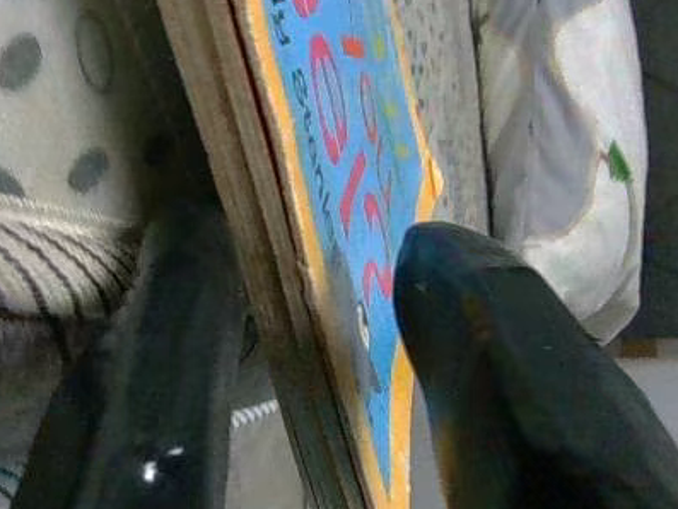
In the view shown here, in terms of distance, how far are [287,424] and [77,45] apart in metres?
0.06

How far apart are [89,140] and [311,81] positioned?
34 mm

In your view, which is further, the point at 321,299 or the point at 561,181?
the point at 561,181

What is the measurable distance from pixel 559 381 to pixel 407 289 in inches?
1.24

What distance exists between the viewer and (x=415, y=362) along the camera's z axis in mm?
94

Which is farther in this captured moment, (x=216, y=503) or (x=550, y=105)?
(x=550, y=105)

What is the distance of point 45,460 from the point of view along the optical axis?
0.204 feet

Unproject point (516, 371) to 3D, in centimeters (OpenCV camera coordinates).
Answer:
(1.6, 1.1, 6.8)

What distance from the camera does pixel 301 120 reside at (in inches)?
3.72

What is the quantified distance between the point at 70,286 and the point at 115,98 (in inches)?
1.20

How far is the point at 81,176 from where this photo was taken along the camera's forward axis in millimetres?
91

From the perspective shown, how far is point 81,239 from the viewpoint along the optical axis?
0.09 meters

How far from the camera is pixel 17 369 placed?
0.08 meters

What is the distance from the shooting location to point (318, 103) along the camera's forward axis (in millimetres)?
104

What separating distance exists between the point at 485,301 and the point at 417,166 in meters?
0.14

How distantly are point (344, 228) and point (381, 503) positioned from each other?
0.05 m

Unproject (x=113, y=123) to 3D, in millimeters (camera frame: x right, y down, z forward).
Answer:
(-32, -19, 97)

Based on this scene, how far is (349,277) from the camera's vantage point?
112 mm

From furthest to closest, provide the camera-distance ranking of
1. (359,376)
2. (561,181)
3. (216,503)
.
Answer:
(561,181) → (359,376) → (216,503)

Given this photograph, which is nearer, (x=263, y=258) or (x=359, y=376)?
(x=263, y=258)

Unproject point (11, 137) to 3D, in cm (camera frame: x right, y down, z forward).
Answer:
(-3.9, -1.4, 7.9)

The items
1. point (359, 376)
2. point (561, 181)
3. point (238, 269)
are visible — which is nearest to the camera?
point (238, 269)

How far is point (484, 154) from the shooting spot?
2.611 ft
